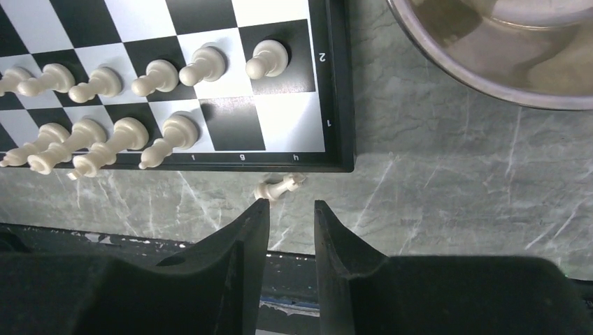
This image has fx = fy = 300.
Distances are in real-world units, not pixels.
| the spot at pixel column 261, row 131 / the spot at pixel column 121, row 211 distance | 18 centimeters. |
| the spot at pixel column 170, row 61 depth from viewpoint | 15 centimeters. |
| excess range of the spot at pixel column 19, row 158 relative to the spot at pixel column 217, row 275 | 11 centimeters. |
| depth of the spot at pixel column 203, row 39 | 14 centimeters. |
